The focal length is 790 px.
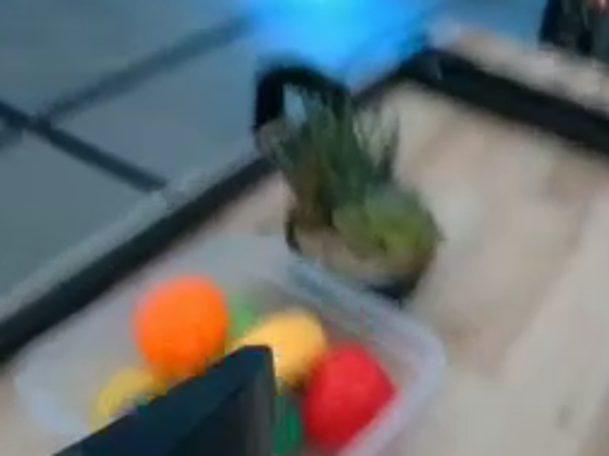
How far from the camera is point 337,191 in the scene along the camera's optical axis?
0.51m

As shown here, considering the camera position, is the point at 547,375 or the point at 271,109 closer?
the point at 547,375

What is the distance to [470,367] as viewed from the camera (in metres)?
0.51

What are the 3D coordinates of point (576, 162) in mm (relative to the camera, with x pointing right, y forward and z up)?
(259, 721, 62)

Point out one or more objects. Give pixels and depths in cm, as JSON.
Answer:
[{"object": "tupperware", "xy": [56, 372], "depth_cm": 41.9}]

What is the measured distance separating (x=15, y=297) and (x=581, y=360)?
37.5 centimetres

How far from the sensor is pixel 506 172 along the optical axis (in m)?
0.70

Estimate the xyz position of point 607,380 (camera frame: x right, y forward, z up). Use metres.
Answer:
(0.204, 0.503, -0.103)

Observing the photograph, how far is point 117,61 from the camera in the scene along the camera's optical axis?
2755mm

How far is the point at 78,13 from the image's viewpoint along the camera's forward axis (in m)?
3.06

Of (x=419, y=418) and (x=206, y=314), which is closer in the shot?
(x=206, y=314)

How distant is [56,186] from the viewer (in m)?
2.15

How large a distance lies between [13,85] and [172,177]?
28.95 inches

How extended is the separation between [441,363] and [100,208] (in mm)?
1765

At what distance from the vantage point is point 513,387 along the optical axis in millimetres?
495

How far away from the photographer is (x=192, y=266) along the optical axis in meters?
0.57

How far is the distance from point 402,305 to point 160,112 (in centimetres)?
205.1
